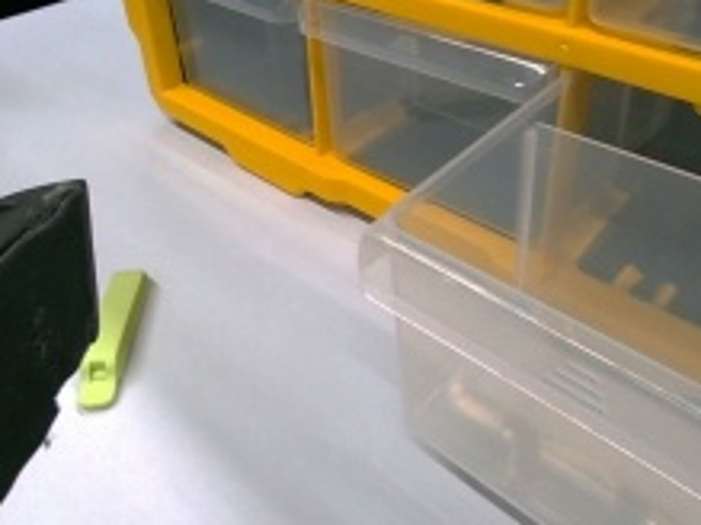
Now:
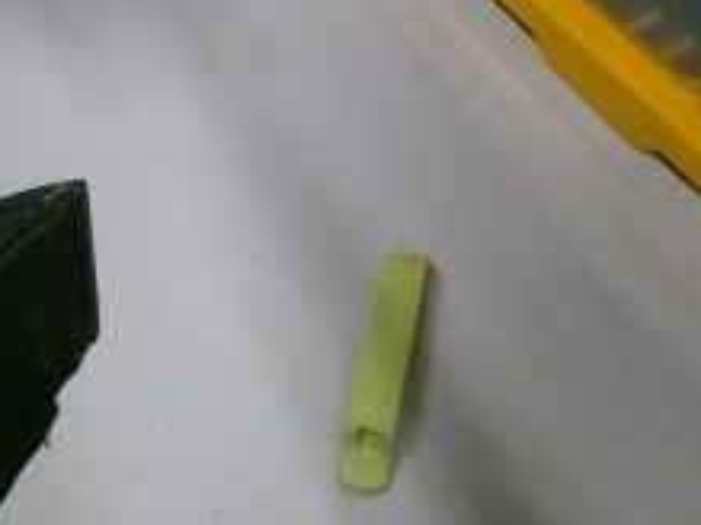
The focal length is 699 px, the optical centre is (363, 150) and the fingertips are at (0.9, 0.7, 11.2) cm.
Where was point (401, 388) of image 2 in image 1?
[120, 336]
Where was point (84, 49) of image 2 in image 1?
out of view
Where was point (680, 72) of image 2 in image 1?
[305, 138]
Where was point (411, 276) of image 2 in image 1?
[130, 281]
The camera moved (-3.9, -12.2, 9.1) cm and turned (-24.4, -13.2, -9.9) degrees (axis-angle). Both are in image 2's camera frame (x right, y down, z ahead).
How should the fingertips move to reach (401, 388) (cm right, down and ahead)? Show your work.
In image 1: (120, 336)
Lens distortion: small
Without the rotation = (120, 336) rotated by (24.4, 13.2, 9.9) degrees = (292, 3)
Disparity in y = 3 - 388 = -385 px
Pixels from centre = 3 - 150 = -147 px
Depth = (focal length × move down - pixels from centre × move ahead) / disparity = (699 × (-12.2) - (-147) × 9.1) / (-385) = (-8527.8 - (-1337.7)) / (-385) = -7190.1 / (-385) = 18.7 cm
Right of the camera = (x - centre x) × depth / focal length = (401 - 363) × 18.7 / 699 = 1.0 cm
Down from the camera = (y - centre y) × depth / focal length = (388 - 150) × 18.7 / 699 = 6.4 cm
Offset = (right, down, depth) - fingertips = (1.0, 6.4, 18.7) - (0.9, 0.7, 11.2) = (0.1, 5.7, 7.5) cm
Is that point where the fingertips would close? no
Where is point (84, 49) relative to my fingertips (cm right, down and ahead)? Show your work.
In image 1: out of view, so can't triangulate
Estimated depth ≈ 28.3 cm
Right of the camera = (x - centre x) × depth / focal length = (84 - 363) × 28.3 / 699 = -11.3 cm
Down from the camera = (y - centre y) × depth / focal length = (49 - 150) × 28.3 / 699 = -4.1 cm
Offset = (right, down, depth) - fingertips = (-11.3, -4.1, 28.3) - (0.9, 0.7, 11.2) = (-12.2, -4.8, 17.1) cm
Is that point where the fingertips would close? no
